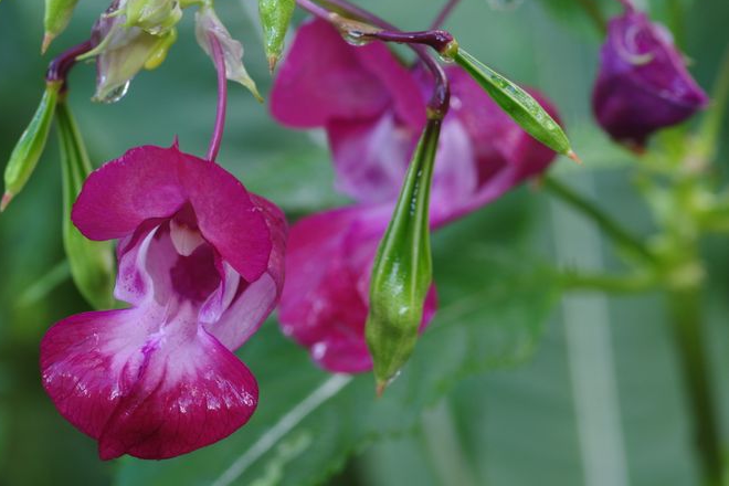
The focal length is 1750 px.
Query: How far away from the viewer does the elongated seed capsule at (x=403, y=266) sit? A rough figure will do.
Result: about 16 centimetres
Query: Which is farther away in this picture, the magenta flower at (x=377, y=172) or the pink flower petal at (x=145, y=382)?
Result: the magenta flower
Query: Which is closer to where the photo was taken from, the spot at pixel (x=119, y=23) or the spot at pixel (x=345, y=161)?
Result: the spot at pixel (x=119, y=23)
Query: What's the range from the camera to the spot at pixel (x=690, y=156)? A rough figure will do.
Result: about 24 centimetres
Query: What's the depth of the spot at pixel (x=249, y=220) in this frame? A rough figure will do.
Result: about 16 centimetres
